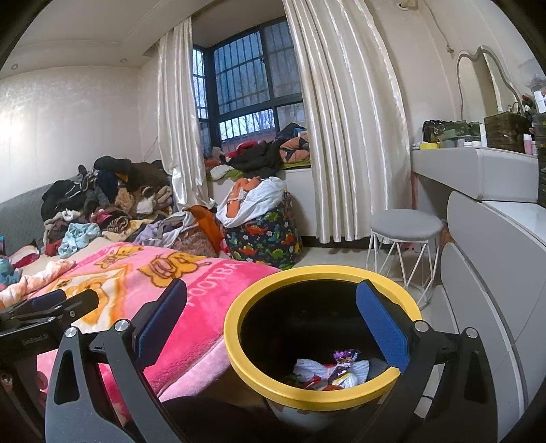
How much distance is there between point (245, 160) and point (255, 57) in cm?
160.0

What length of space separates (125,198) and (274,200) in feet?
4.250

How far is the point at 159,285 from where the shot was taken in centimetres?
43.5

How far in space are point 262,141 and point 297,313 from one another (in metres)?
1.863

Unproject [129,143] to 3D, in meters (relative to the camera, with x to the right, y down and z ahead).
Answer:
(-1.917, -1.086, 2.199)

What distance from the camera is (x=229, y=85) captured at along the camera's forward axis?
2.352 metres

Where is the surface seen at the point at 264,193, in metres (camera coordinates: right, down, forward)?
(-0.043, -0.186, 1.296)

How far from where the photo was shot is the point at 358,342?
1.091 ft

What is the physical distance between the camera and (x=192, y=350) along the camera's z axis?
0.825 feet

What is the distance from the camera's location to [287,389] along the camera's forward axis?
0.497ft

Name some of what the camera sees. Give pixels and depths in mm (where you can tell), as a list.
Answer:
- grey stool [406, 225]: 736 mm
- dinosaur-print bag [263, 235]: 1323 mm
- grey dresser [485, 273]

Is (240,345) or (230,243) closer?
(240,345)

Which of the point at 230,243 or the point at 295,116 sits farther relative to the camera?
the point at 295,116

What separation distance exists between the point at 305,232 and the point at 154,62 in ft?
9.850

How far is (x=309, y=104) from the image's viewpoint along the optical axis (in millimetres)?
1198

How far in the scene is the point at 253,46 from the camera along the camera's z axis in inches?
78.95

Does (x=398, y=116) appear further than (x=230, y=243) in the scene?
No

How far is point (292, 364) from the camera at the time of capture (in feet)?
1.141
